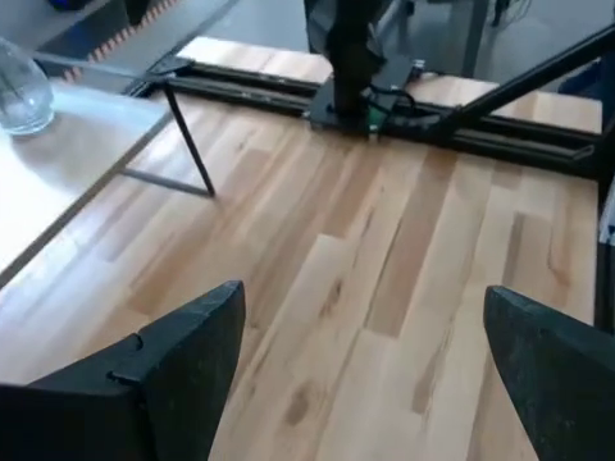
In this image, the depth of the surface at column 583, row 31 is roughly 82.2 in.
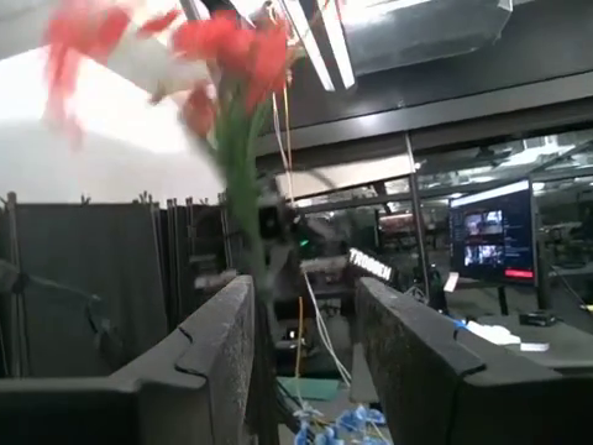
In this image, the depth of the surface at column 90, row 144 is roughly 113.8 in.
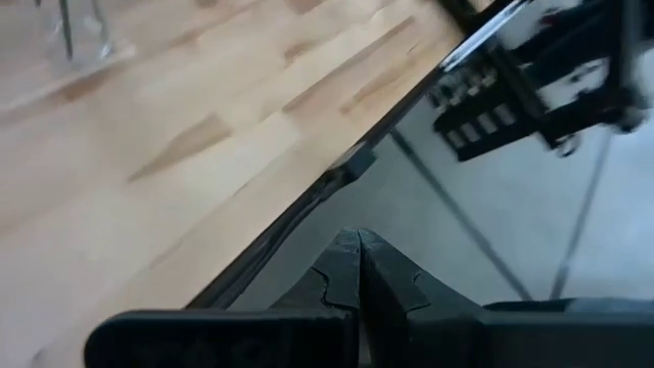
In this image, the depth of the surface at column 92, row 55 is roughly 12.7 in.
